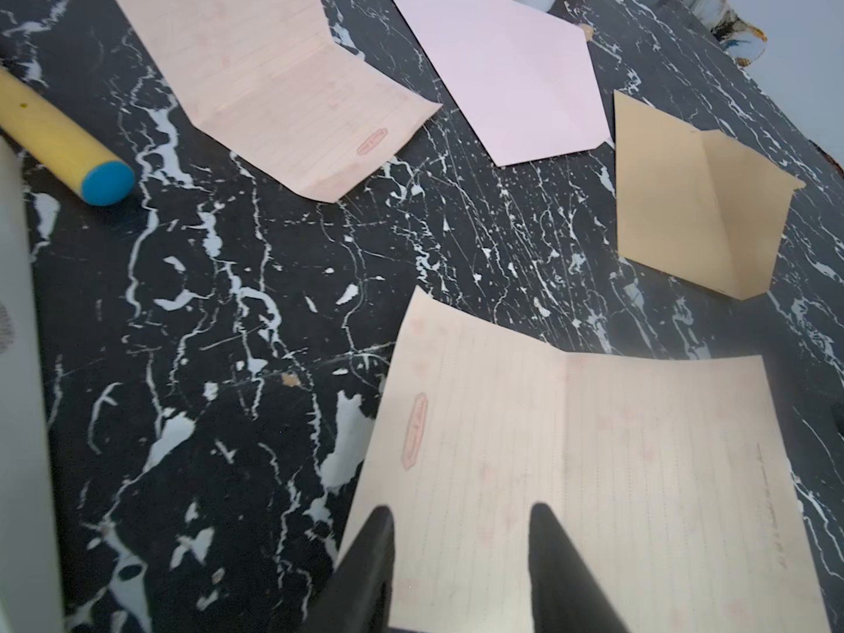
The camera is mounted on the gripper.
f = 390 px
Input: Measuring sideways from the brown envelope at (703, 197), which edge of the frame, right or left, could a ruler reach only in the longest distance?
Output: left
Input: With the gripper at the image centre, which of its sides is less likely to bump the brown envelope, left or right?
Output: left
